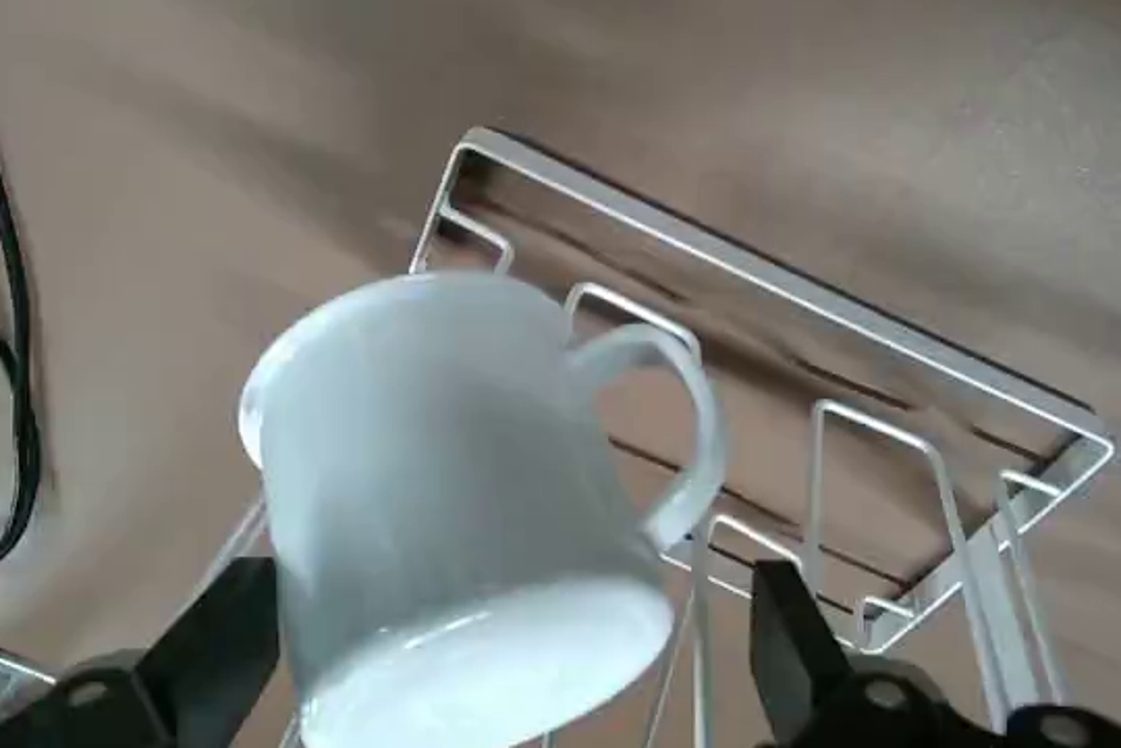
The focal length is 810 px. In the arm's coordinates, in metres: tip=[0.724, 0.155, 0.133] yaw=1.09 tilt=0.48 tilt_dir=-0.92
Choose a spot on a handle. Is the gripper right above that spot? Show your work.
Handle: at (706, 439)
Spot straight below the gripper: (519, 572)
Error right in the image ≈ 0.032 m
Error up in the image ≈ 0.011 m
Image right, in the arm's axes = (cos(yaw), sin(yaw)) = (cos(1.09), sin(1.09)) = (0.462, 0.887)
Image up, in the arm's axes = (-sin(yaw), cos(yaw)) = (-0.887, 0.462)
Move = error right * image right + error up * image up = 0.032 * (0.462, 0.887) + 0.011 * (-0.887, 0.462) = (0.005, 0.033) m
Goal = tip + move = (0.724, 0.155) + (0.005, 0.033) = (0.729, 0.188) m
Length of the move = sqrt(0.005^2 + 0.033^2) = 0.033 m
Lined up (within 0.02 m)? 0.033 >= 0.02, so no
